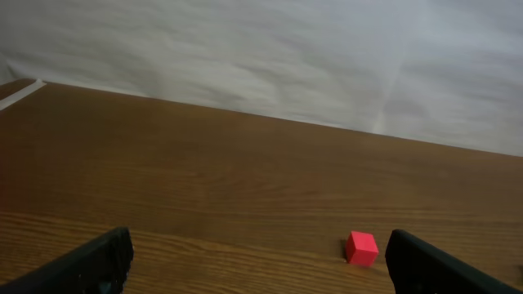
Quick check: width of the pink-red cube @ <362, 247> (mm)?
38 mm
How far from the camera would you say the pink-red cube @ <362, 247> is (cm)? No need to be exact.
30 cm
